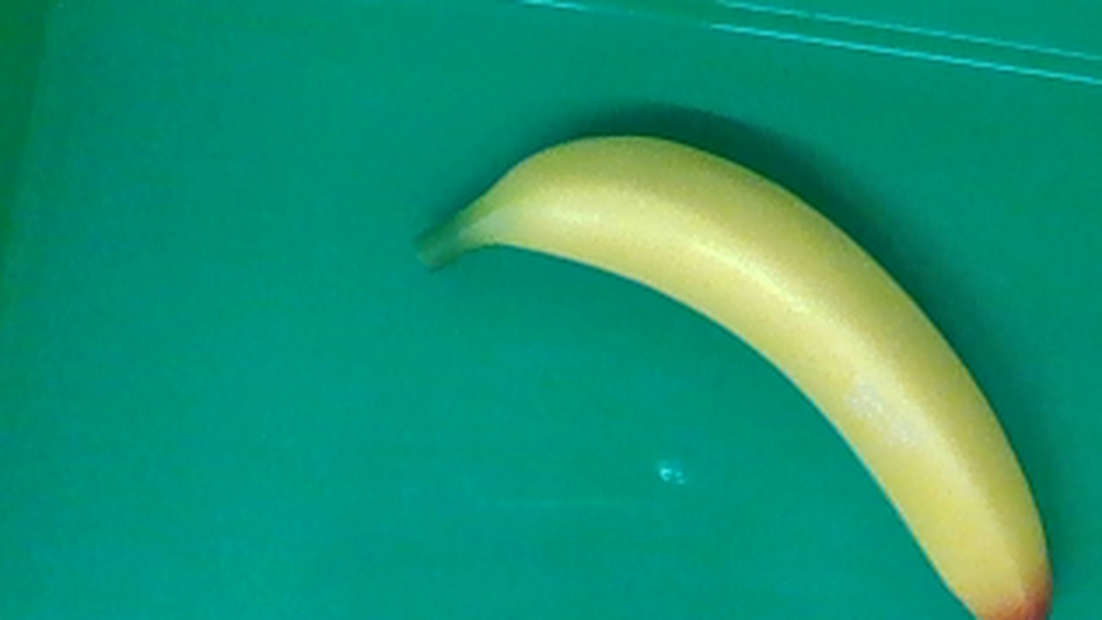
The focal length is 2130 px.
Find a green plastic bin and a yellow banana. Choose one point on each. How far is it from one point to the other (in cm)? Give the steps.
Green plastic bin: at (96, 432), depth ≈ 53.6 cm
Yellow banana: at (673, 218), depth ≈ 51.9 cm
Offset in the image plane ≈ 15.5 cm
Depth offset = 53.6 - 51.9 = 1.7 cm
Straight-line distance = √(offset in the image plane² + depth offset²) = √(15.5² + 1.7²) = 15.6 cm
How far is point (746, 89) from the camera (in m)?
0.558
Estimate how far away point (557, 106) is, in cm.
55.4
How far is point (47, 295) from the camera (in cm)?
53.8
